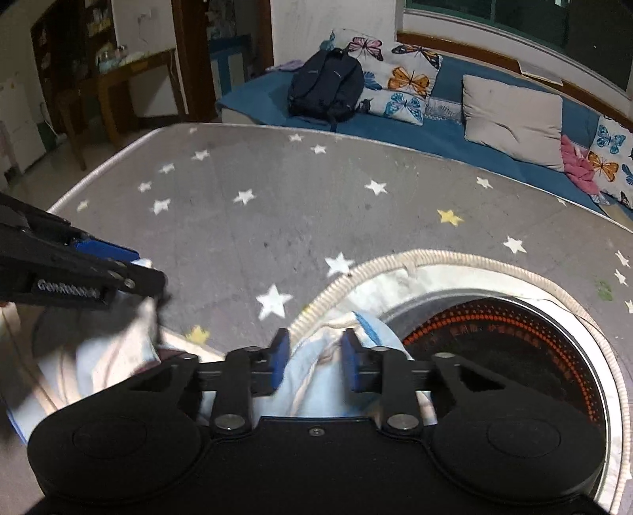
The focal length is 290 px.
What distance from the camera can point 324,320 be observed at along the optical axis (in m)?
0.188

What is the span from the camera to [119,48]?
1.493 meters

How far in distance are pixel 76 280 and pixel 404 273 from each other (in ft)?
0.690

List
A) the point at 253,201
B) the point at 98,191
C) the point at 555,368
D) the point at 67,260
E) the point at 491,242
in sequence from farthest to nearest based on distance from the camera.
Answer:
the point at 98,191 → the point at 253,201 → the point at 491,242 → the point at 555,368 → the point at 67,260

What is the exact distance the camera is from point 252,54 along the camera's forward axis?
2.782 meters

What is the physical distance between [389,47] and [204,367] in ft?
5.256

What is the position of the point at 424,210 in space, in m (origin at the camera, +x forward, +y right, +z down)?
(0.273, 0.105, -0.052)

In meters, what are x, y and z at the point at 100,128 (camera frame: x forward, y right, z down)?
(2.650, -2.689, -1.681)

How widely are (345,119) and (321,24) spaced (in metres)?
0.776

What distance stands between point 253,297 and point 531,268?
24.2 cm

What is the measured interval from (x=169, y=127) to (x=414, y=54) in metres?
1.278

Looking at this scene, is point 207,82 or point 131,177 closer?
point 131,177

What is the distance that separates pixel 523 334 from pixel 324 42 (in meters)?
1.716

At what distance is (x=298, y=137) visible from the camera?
1.279 feet

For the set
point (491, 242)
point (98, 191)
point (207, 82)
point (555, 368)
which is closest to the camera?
point (555, 368)

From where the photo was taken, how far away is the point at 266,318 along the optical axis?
7.59 inches

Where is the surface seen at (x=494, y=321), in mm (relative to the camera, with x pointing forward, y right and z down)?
(189, 132, 43)

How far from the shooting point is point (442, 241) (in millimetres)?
242

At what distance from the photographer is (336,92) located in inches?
44.76

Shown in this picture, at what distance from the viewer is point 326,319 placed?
0.621 ft

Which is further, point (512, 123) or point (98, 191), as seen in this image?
point (512, 123)

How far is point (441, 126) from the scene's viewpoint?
126.5 centimetres

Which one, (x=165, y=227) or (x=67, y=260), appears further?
(x=165, y=227)
